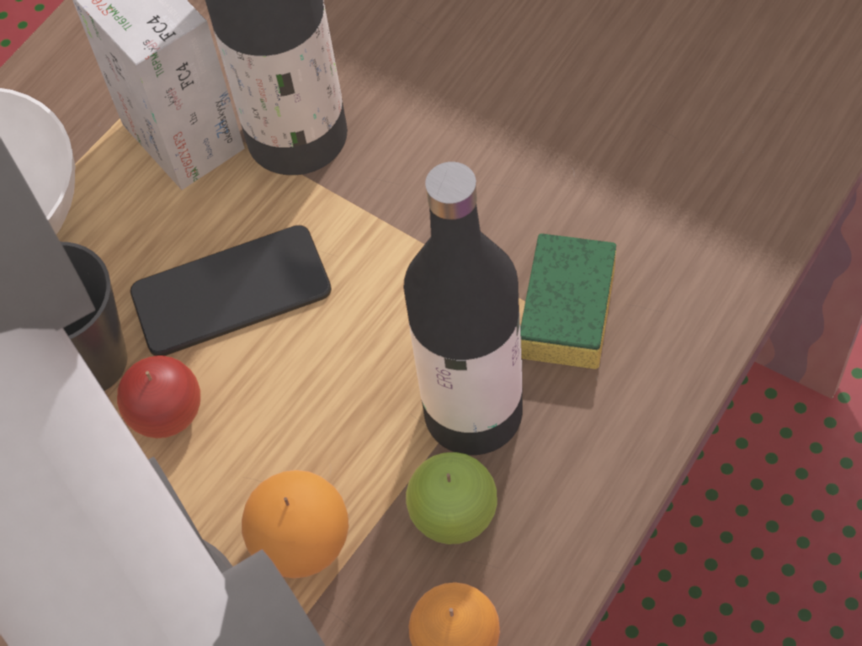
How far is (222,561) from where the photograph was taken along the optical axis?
1.066m

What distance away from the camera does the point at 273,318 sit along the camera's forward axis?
1205mm

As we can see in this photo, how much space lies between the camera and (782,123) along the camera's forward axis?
49.89 inches

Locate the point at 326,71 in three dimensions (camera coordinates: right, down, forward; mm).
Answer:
(-83, -200, 1195)

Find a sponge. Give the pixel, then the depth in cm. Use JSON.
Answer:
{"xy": [567, 300], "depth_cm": 115.2}

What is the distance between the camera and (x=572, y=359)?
1154 millimetres

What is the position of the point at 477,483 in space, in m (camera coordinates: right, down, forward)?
(0.033, 0.113, 1.061)

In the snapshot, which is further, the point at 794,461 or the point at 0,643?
the point at 794,461

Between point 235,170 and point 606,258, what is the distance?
334 mm

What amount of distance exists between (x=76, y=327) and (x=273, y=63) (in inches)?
10.46

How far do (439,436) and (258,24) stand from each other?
33.4 cm

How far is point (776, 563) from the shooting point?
6.012 feet

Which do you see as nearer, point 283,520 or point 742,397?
point 283,520

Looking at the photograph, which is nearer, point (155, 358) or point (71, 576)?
point (71, 576)

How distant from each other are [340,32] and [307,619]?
91.8 centimetres

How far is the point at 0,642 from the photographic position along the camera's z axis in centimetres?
108.4

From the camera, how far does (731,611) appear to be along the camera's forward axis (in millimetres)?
1807

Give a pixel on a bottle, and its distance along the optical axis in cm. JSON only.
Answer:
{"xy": [464, 322], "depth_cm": 96.7}

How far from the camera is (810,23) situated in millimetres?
1319
